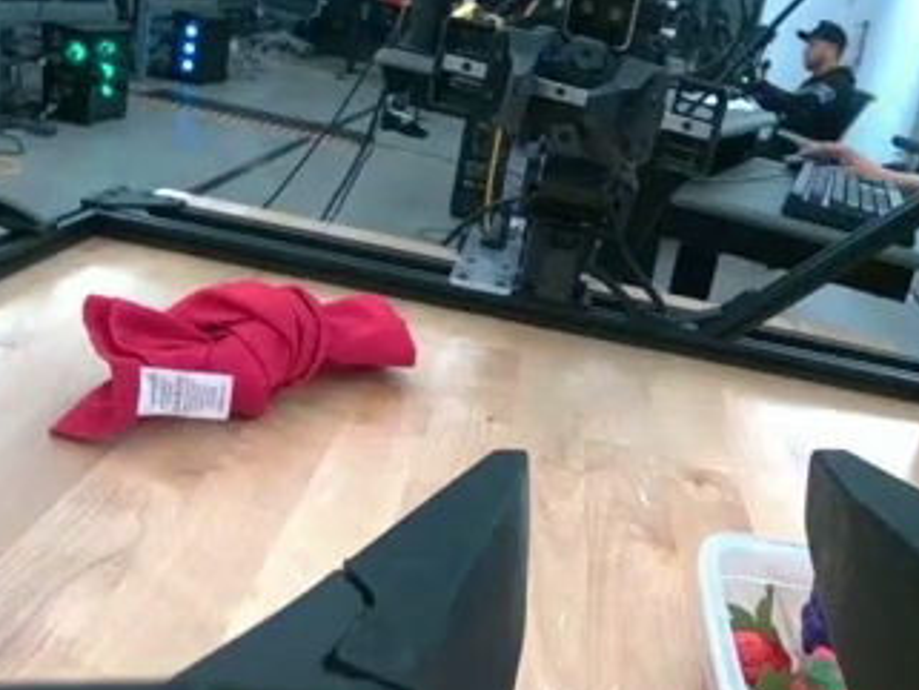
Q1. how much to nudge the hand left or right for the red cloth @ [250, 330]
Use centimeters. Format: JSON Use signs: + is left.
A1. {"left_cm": 19.9}

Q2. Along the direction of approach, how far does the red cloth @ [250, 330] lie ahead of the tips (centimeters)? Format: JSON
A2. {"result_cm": 38.3}

